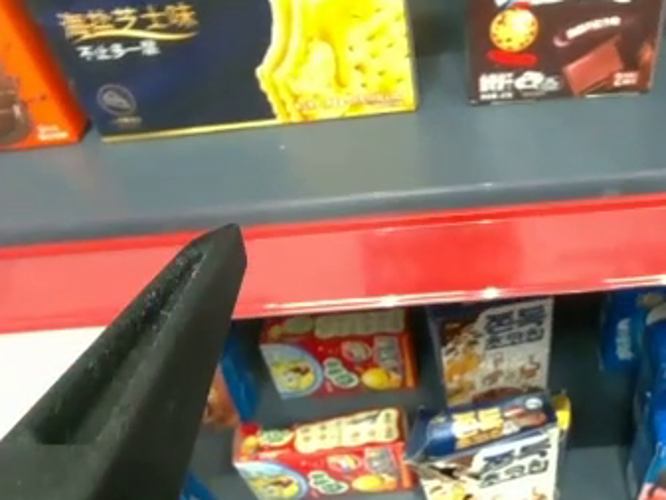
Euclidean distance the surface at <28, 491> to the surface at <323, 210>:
217 millimetres
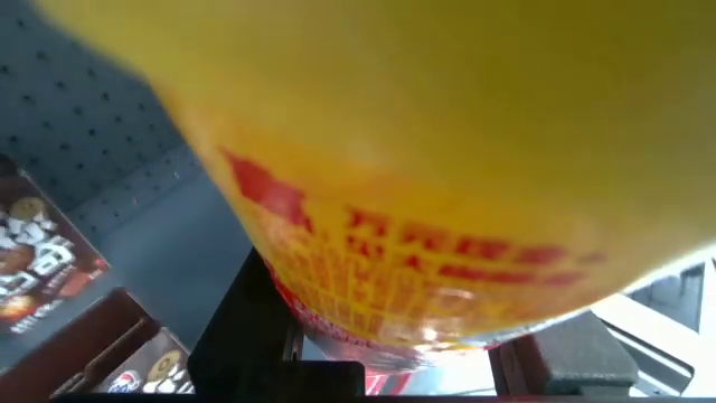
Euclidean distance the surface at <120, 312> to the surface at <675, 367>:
611 millimetres
